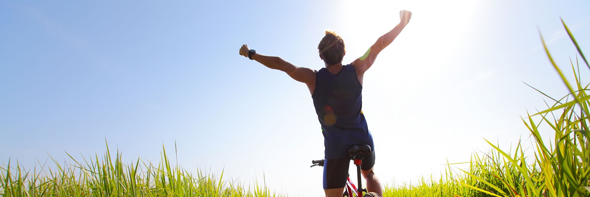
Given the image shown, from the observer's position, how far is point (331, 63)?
4031 millimetres

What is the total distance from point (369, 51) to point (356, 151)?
145cm

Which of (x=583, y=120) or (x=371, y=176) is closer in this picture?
(x=583, y=120)

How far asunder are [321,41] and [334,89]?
0.78 meters

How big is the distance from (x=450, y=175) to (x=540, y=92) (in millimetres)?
3506

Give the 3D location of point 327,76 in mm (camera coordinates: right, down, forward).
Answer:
(379, -255, 3793)

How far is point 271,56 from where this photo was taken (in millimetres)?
3996

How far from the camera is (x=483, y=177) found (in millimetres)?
4715

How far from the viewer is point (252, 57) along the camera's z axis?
413 centimetres

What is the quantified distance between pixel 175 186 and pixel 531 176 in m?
3.25

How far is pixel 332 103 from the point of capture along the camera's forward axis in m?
3.71

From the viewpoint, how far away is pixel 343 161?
3627mm

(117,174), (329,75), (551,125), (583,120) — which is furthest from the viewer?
(329,75)

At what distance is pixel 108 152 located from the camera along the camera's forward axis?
3213 mm

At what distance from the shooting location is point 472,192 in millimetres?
4676

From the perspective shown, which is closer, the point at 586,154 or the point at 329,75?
the point at 586,154

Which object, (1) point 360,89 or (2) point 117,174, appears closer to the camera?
(2) point 117,174

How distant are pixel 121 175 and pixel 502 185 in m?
4.46

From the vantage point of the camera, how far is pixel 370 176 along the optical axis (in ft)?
13.3

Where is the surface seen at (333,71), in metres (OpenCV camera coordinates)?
(0.46, -0.33, 3.92)

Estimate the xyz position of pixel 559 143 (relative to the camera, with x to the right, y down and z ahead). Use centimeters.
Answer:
(115, 20, 142)

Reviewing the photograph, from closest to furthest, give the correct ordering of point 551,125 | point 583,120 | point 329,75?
point 583,120
point 551,125
point 329,75

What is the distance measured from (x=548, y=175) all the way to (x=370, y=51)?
114 inches
